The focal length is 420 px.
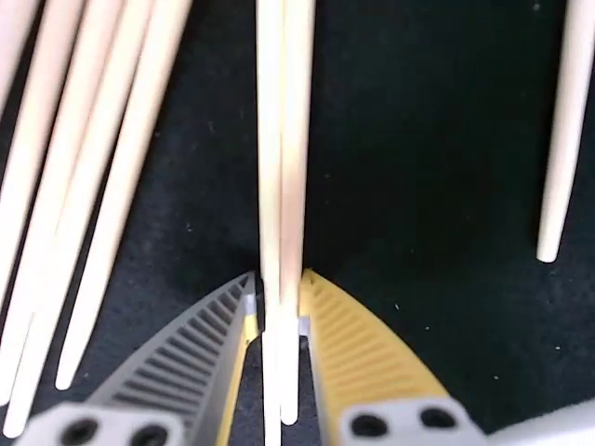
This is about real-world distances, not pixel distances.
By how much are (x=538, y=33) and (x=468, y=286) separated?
68 millimetres

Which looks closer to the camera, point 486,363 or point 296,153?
point 296,153

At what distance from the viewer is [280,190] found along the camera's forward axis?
0.347ft

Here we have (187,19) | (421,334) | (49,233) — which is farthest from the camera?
(421,334)

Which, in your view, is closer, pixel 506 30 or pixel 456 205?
pixel 506 30

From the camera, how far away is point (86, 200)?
10.3 centimetres

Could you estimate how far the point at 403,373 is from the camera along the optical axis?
0.280ft

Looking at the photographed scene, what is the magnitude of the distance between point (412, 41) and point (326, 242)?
5.2 centimetres

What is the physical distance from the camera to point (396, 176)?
0.345 feet

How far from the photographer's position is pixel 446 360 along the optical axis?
138 millimetres

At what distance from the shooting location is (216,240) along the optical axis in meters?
0.112

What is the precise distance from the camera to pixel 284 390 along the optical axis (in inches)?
5.39

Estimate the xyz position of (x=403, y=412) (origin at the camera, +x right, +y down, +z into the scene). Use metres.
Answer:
(0.020, 0.034, 0.074)

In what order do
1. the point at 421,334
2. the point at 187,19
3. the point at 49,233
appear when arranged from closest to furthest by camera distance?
the point at 187,19
the point at 49,233
the point at 421,334

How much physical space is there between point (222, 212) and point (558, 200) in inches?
3.39

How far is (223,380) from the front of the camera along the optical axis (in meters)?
0.091

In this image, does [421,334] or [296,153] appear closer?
[296,153]

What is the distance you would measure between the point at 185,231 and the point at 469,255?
3.06 inches

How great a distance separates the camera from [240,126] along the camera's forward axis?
9.8 cm

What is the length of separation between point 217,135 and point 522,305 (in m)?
0.103

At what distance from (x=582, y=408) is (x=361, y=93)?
0.127 m

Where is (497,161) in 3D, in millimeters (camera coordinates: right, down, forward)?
(52, -14, 104)

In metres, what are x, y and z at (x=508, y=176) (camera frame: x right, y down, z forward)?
(0.055, -0.010, 0.107)
